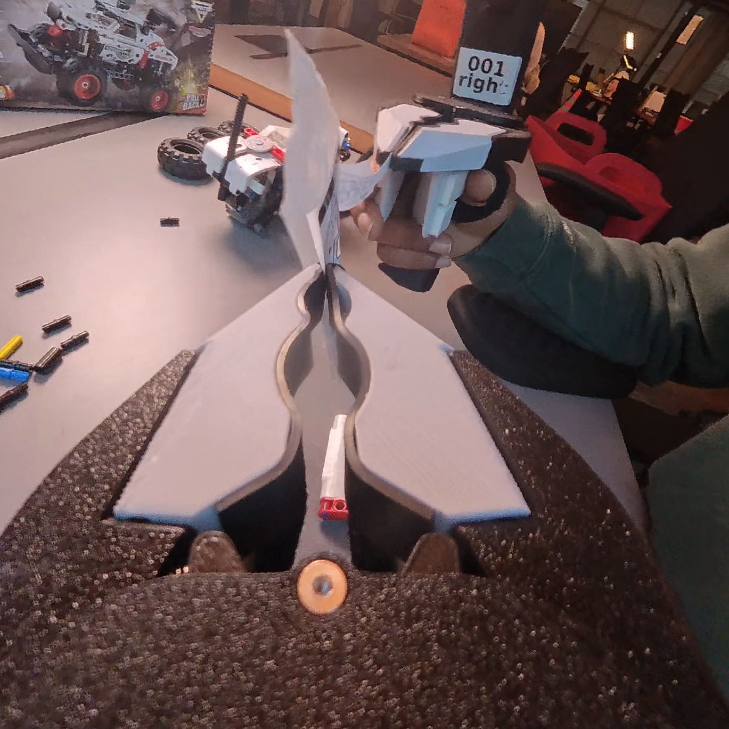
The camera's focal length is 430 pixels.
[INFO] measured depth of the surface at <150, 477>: 69 mm.
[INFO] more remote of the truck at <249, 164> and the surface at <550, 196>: The surface at <550, 196>.
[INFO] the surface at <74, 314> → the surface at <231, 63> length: 618 mm.
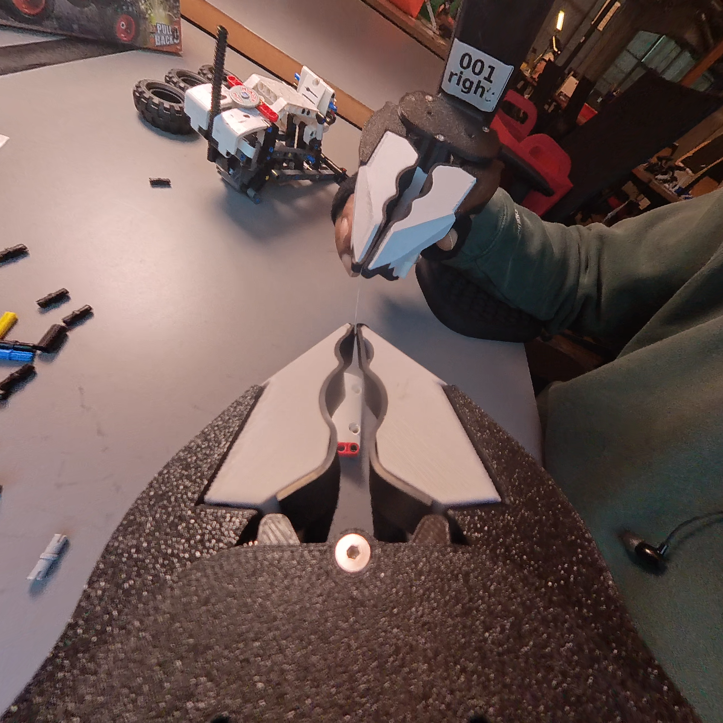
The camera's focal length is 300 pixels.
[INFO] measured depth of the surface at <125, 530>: 62 mm.
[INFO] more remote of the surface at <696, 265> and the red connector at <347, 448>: The surface at <696, 265>.
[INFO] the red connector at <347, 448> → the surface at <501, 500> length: 144 mm.
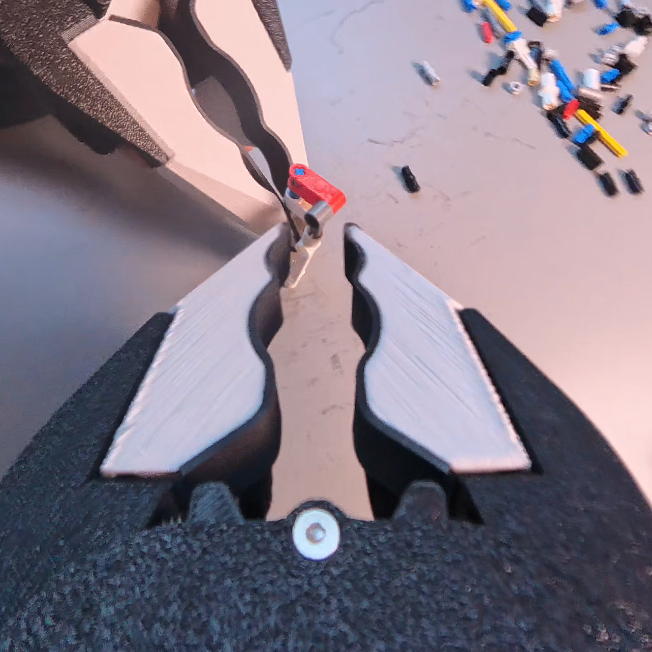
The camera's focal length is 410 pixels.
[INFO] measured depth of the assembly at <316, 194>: 141 mm.
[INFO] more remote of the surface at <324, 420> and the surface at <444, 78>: The surface at <444, 78>.
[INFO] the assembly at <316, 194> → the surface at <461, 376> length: 87 mm.
